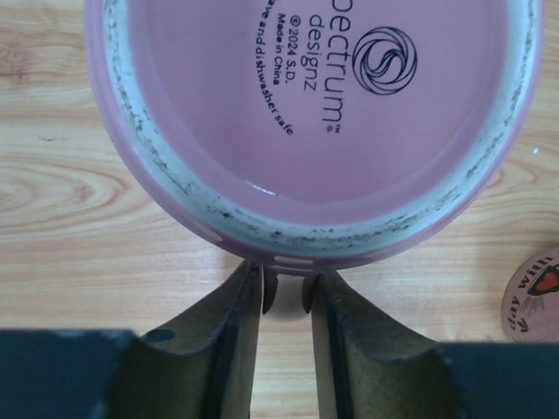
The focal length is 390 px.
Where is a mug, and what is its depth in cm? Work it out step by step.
Location: (311, 119)
Edge pixels: (111, 137), (515, 137)
Size in pixels = 515 − 111 = 404 px
Actual size ≈ 10.1 cm
Depth = focal length × actual size / size in pixels = 390 × 10.1 / 404 = 9.8 cm
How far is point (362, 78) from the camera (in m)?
0.09
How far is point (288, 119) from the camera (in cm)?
9.3
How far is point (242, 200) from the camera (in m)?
0.09
